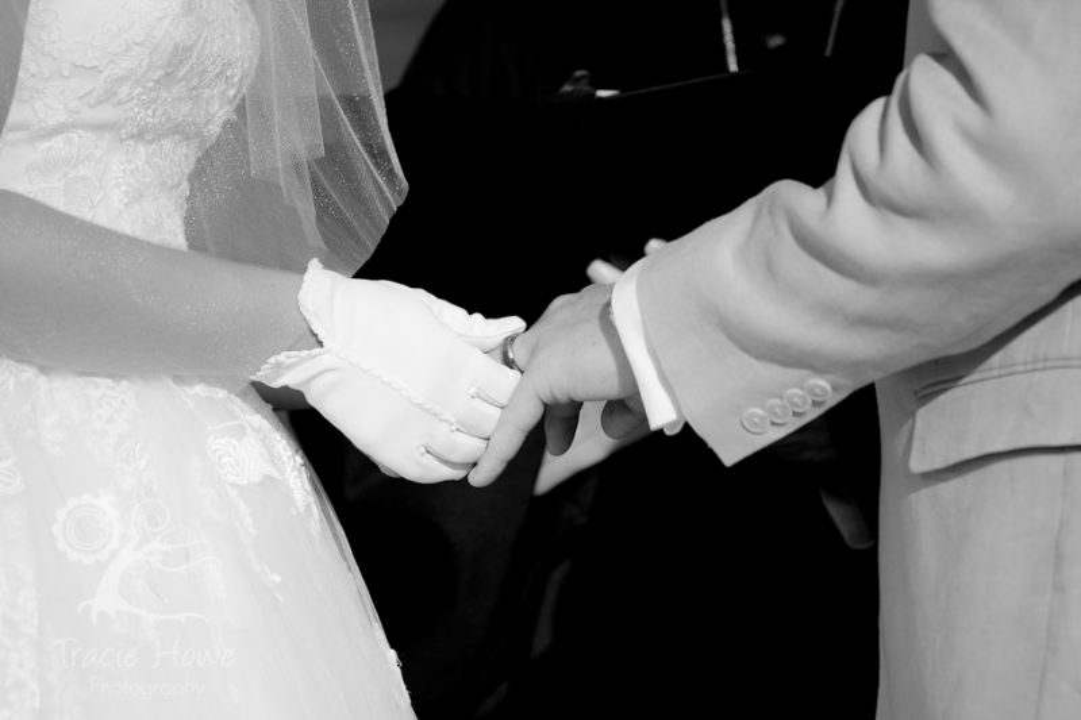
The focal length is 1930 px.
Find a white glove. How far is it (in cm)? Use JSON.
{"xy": [399, 372], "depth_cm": 122.5}
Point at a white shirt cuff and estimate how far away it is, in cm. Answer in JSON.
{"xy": [643, 355], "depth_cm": 115.3}
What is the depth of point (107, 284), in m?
1.138
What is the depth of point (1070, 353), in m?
1.047
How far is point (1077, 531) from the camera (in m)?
1.050
